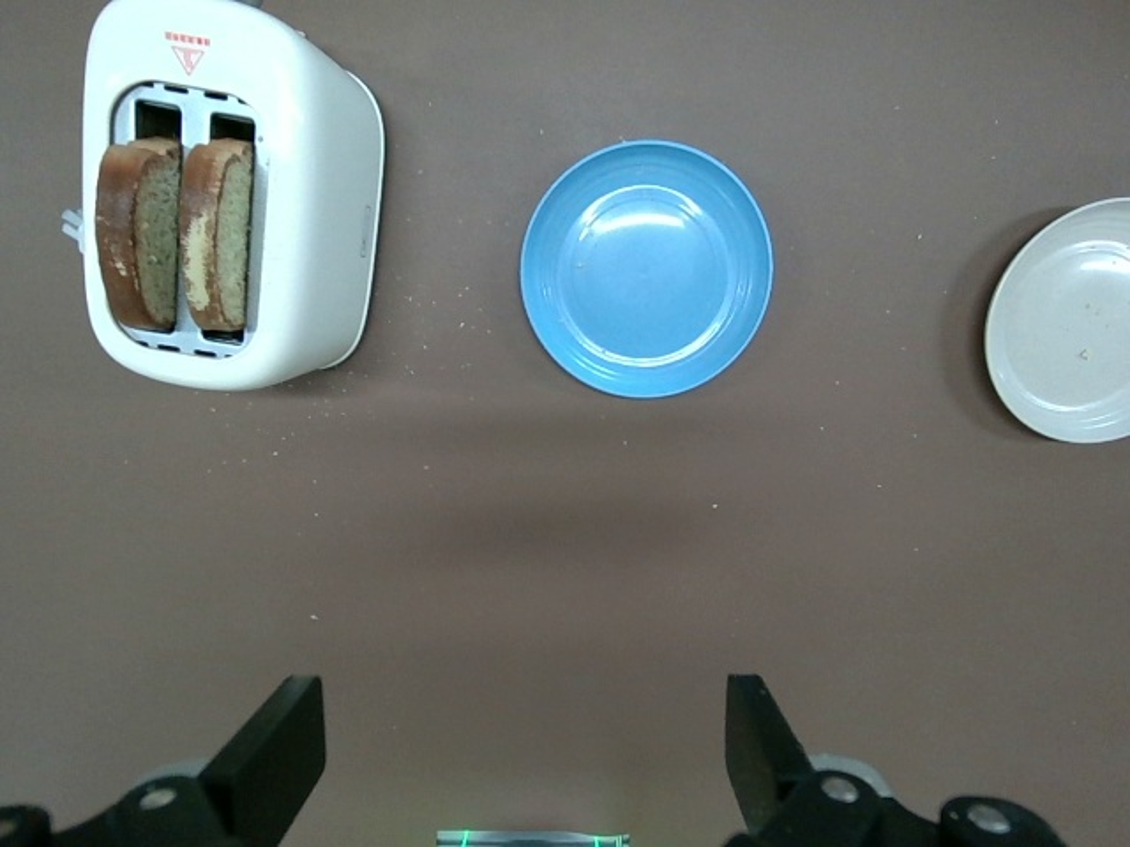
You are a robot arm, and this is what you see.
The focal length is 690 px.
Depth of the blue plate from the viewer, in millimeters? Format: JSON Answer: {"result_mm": 550}
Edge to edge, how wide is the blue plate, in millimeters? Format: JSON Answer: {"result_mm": 197}
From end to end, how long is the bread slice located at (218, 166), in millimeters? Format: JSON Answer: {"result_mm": 101}
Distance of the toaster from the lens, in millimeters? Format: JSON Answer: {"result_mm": 374}
